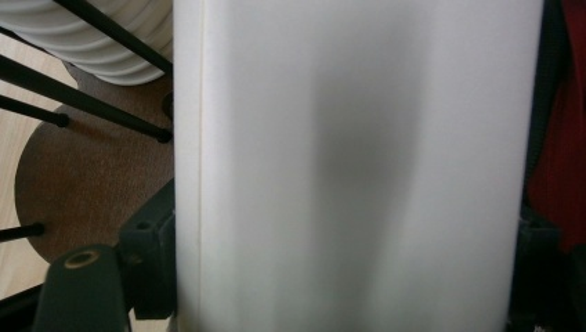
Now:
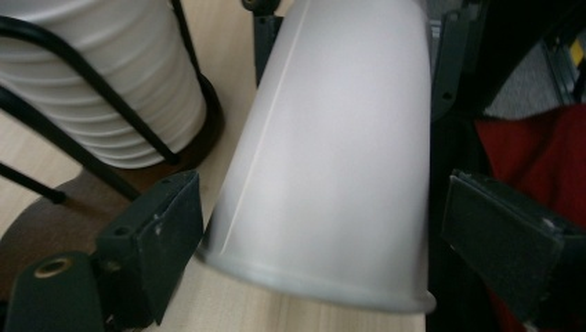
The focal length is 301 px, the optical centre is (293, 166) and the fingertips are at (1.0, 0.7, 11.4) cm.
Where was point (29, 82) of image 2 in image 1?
out of view
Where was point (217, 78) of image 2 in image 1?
out of view
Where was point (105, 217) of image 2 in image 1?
[114, 143]
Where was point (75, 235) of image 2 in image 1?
[87, 161]
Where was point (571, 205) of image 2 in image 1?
out of view
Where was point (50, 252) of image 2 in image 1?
[67, 177]
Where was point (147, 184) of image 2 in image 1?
[152, 102]
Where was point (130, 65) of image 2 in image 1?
out of view
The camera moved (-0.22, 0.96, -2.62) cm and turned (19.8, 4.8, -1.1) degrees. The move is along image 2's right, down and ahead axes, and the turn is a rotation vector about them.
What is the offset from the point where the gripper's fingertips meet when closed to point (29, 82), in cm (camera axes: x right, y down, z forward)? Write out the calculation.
Same point in image 1: out of view, so can't triangulate
Depth by eye ≈ 12.7 cm
Right of the camera = (x − centre x) × depth ÷ focal length = (29 − 293) × 12.7 ÷ 301 = -11.1 cm
Down from the camera = (y − centre y) × depth ÷ focal length = (82 − 166) × 12.7 ÷ 301 = -3.5 cm
From the fingertips = (right, down, depth) − fingertips = (-11.1, -3.5, 12.7) − (1.0, 0.7, 11.4) = (-12.1, -4.2, 1.3) cm
Would closing now pinch that exact spot? no
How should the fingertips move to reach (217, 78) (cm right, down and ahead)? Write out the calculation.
Same point in image 1: out of view, so can't triangulate
Depth by eye ≈ 25.1 cm
Right of the camera = (x − centre x) × depth ÷ focal length = (217 − 293) × 25.1 ÷ 301 = -6.3 cm
Down from the camera = (y − centre y) × depth ÷ focal length = (78 − 166) × 25.1 ÷ 301 = -7.3 cm
From the fingertips = (right, down, depth) − fingertips = (-6.3, -7.3, 25.1) − (1.0, 0.7, 11.4) = (-7.3, -8.0, 13.7) cm
Would closing now pinch that exact spot? no
